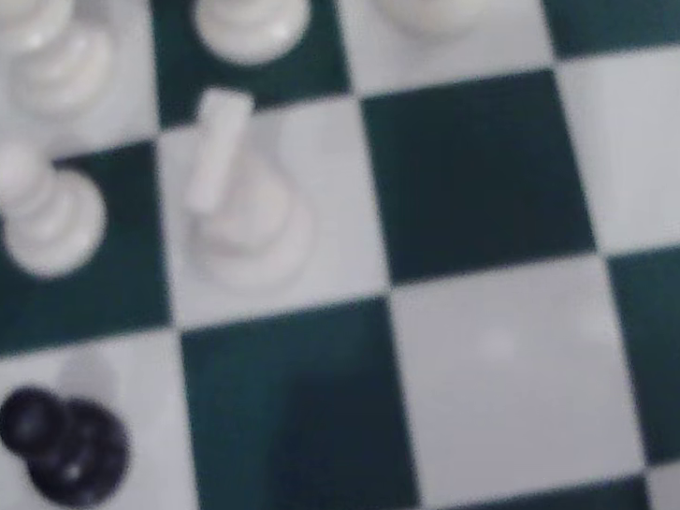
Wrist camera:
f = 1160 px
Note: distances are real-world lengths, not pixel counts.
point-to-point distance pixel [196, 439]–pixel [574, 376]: 0.064 m
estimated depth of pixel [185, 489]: 0.188 m
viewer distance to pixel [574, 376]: 0.187 m
